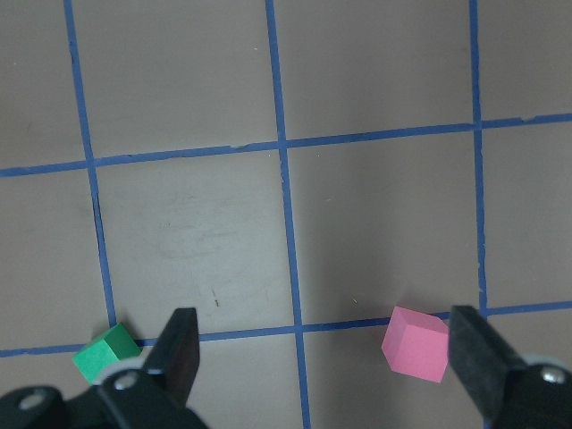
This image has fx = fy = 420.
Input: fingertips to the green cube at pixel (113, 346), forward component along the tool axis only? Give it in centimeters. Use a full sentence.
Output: The forward distance from the fingertips along the gripper's pointing direction to the green cube at pixel (113, 346) is 30.2 centimeters.
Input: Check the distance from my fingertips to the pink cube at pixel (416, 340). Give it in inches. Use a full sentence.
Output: The straight-line distance between the gripper tips and the pink cube at pixel (416, 340) is 13.8 inches.
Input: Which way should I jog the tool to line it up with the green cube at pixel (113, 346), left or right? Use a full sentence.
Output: Compared with the jaws, the green cube at pixel (113, 346) is off to the left.
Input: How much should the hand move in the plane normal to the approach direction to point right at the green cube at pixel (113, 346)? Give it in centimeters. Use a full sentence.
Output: To center the green cube at pixel (113, 346) on the tool axis, the gripper moves 23.3 centimeters to the left and 18.7 centimeters down.
